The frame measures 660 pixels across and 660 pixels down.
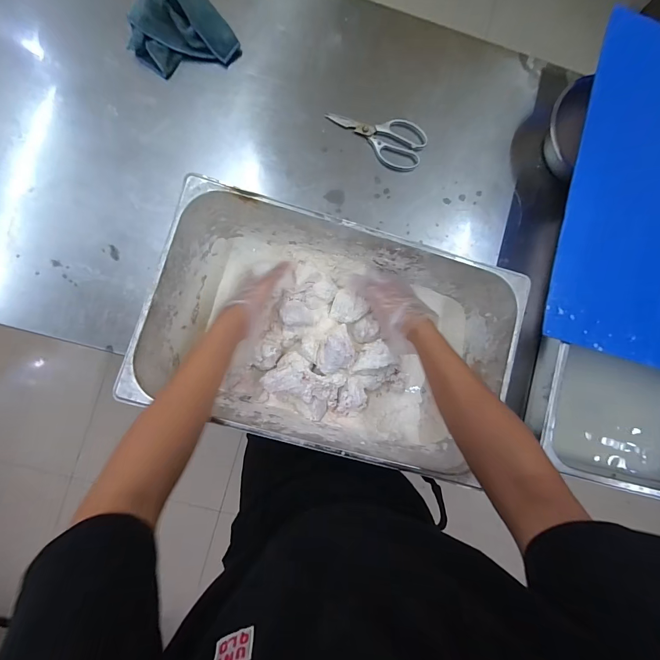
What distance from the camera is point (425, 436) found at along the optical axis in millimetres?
593

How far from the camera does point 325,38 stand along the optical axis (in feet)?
2.097

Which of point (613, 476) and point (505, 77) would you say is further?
point (505, 77)

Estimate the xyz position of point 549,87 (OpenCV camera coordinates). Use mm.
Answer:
(460, -507, 700)

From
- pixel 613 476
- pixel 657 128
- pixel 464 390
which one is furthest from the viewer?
pixel 657 128

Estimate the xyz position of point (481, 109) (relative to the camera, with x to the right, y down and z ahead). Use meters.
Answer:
(0.306, -0.445, 0.675)

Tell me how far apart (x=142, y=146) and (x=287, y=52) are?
1.078 feet

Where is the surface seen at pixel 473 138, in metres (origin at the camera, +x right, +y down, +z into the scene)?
(0.290, -0.387, 0.674)

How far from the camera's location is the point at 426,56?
2.191 feet

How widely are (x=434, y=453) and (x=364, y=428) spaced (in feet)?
0.386

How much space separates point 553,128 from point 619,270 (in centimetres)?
31.8

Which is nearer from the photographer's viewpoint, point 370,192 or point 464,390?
point 464,390

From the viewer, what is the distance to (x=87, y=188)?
1.970 feet

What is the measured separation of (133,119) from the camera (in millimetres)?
622

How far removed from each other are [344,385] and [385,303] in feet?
0.520

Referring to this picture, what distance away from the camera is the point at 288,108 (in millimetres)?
644

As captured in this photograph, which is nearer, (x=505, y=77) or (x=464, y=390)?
(x=464, y=390)

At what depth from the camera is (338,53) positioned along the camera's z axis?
2.076ft

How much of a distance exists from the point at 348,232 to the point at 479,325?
0.281 metres

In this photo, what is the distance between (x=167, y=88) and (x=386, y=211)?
47.1 centimetres

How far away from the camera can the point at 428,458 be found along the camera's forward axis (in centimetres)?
51.9

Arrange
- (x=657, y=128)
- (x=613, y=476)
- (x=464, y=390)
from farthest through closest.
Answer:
(x=657, y=128), (x=613, y=476), (x=464, y=390)

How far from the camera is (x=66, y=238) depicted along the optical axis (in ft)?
1.915
